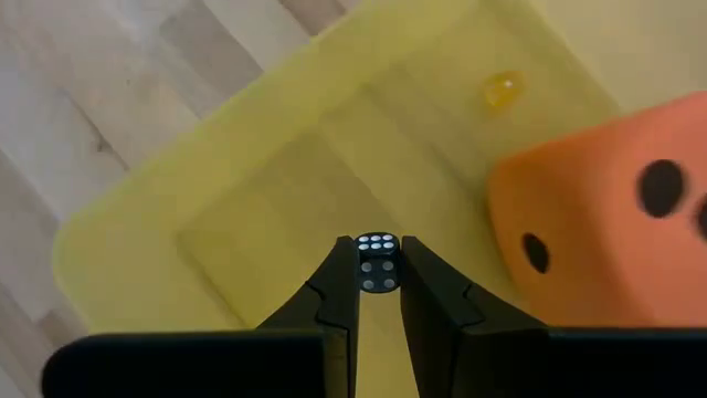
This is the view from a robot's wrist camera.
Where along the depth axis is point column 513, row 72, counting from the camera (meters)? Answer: 0.193 meters from the camera.
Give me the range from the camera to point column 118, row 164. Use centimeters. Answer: Roughly 19.2 centimeters.
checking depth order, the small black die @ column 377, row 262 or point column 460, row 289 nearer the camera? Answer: Point column 460, row 289 is nearer the lens.
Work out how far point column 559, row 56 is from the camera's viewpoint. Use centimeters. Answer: Somewhere near 19.3 centimeters.
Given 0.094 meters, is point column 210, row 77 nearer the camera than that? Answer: Nope.
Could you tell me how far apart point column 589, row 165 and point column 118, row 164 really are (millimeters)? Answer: That's roughly 216 millimeters.
